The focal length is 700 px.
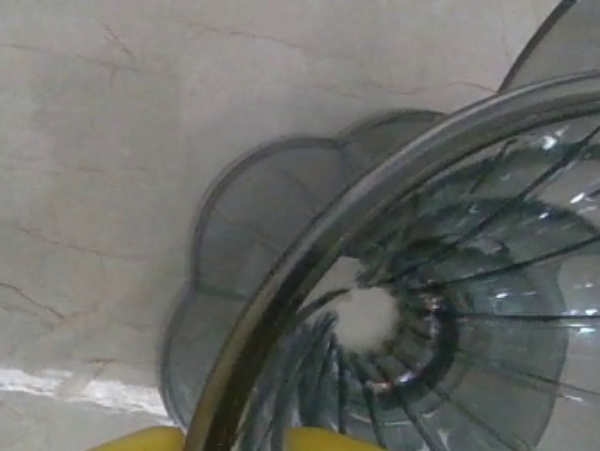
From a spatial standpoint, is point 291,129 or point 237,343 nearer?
point 237,343

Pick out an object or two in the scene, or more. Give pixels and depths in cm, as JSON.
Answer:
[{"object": "smoke-grey ribbed dripper", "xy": [524, 307], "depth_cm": 13.6}]

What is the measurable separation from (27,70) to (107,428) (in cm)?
8.0

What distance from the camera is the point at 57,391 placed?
149 millimetres

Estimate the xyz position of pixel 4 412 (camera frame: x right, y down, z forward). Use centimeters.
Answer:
(-6.4, 4.1, 14.7)

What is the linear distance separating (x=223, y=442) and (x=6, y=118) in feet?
0.31

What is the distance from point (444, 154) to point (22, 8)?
0.10 m

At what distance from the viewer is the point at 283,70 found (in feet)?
0.50

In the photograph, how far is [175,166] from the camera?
149 mm

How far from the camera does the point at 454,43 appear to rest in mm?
161

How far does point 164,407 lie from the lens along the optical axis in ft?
0.51

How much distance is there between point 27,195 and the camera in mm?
141

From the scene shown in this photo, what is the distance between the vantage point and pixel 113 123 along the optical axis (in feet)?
0.47

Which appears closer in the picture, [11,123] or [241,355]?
[241,355]

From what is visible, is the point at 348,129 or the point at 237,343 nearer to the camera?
the point at 237,343

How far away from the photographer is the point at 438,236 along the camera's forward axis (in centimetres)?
13.3

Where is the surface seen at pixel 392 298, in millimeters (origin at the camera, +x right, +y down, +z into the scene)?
(21, 17, 166)

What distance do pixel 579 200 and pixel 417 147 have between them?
4.5 cm
